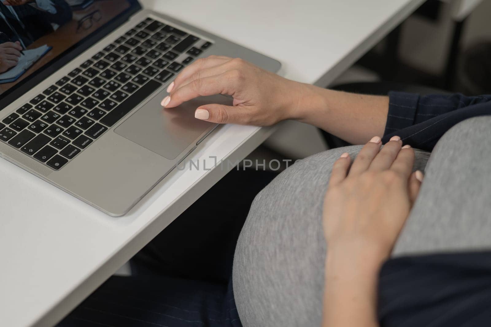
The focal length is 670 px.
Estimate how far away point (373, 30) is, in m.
0.902
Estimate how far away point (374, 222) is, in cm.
68.0
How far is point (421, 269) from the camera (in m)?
0.624
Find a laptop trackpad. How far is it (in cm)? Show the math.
Pixel: (168, 125)
Edge pixels: (120, 135), (231, 104)
Size in pixels = √((231 − 120)² + (135 − 104)²) = 115 px
Real size ≈ 13.5 cm
Distance from the camera = focal length × real size ÷ size in pixels = 670 × 13.5 ÷ 115 = 78.7 cm
